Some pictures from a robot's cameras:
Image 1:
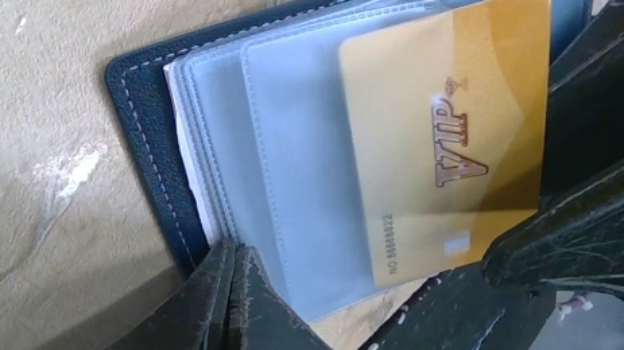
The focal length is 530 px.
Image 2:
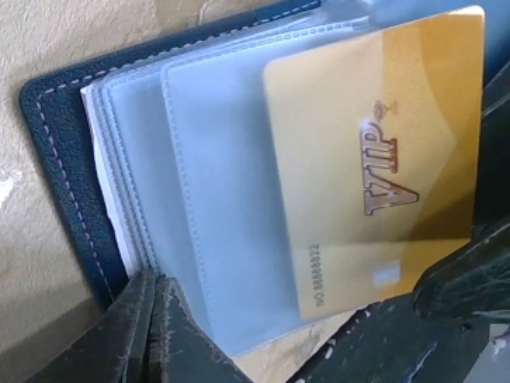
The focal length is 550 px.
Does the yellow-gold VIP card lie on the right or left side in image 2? Right.
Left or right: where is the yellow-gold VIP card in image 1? Right.
